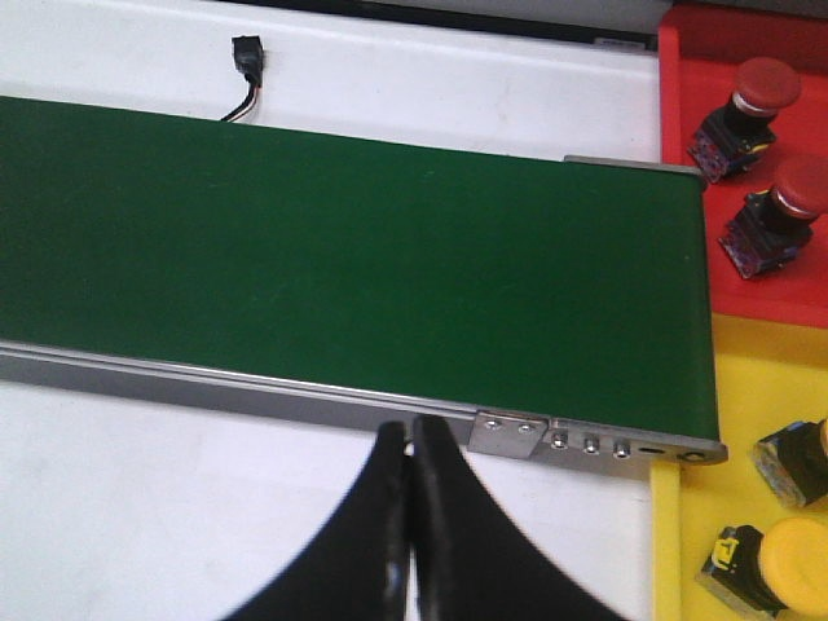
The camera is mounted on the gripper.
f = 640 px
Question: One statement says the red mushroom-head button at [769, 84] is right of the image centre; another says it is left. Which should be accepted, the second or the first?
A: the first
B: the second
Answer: A: the first

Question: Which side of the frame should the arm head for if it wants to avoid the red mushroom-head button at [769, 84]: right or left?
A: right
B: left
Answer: B: left

